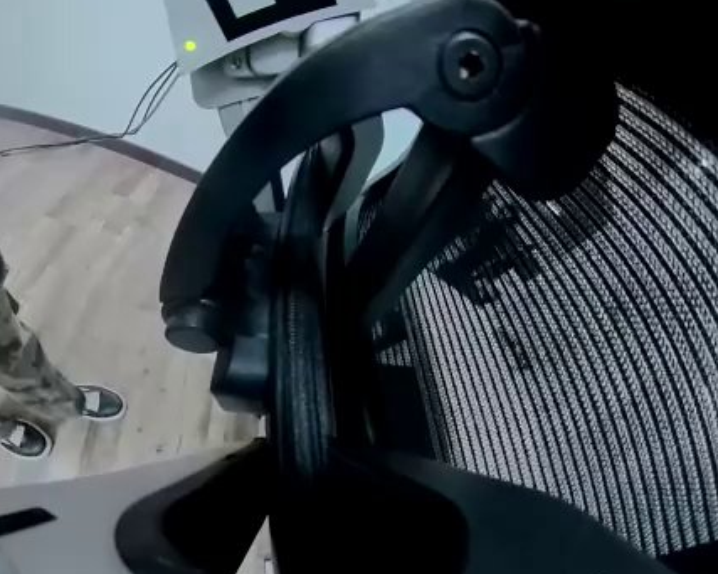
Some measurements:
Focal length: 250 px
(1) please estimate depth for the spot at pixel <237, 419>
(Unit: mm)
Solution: Approximately 746 millimeters
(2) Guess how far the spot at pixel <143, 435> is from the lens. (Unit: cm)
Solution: Approximately 50.0 centimeters
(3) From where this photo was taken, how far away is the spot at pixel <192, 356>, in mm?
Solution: Approximately 757 millimeters
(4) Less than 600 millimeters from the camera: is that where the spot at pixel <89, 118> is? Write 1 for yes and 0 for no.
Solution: 0
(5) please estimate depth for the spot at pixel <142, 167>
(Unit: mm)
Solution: Approximately 1054 millimeters
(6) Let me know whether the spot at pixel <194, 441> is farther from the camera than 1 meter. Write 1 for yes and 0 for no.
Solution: 0
